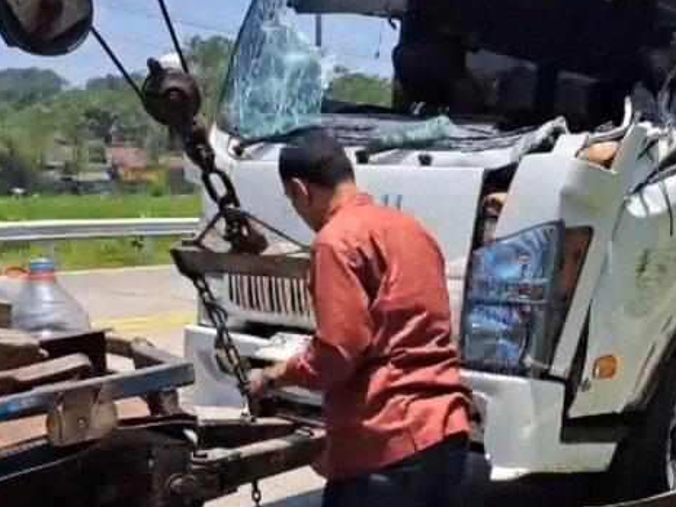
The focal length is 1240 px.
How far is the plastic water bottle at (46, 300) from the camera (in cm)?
469.1
